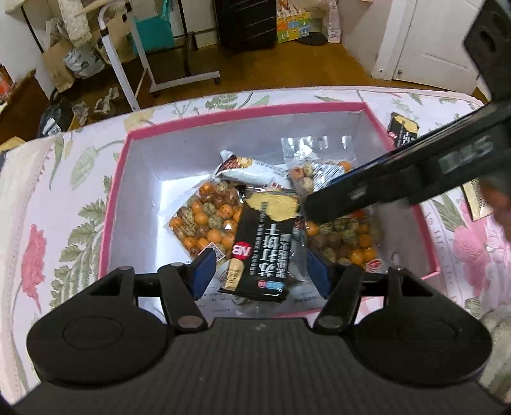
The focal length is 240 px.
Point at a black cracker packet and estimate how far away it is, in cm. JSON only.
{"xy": [256, 273], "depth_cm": 19.9}
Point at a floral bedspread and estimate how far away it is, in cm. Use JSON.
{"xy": [54, 199], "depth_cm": 33.5}
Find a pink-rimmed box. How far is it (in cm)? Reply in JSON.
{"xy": [163, 159], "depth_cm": 29.3}
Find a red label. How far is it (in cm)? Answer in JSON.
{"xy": [242, 250], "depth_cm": 21.2}
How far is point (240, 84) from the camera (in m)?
1.140
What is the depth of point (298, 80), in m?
1.153
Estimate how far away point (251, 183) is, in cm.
27.2
